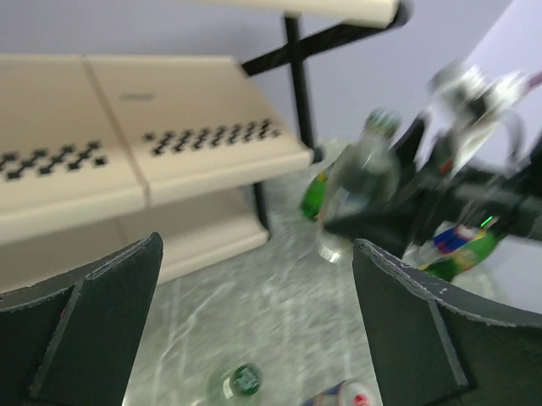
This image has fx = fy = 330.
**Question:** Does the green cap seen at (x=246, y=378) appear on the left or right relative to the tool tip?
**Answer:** left

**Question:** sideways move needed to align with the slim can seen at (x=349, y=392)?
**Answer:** 9.6 cm to the right

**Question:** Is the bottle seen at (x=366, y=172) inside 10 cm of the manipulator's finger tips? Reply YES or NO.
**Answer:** NO

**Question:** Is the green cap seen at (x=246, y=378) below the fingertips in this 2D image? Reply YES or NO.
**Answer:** YES

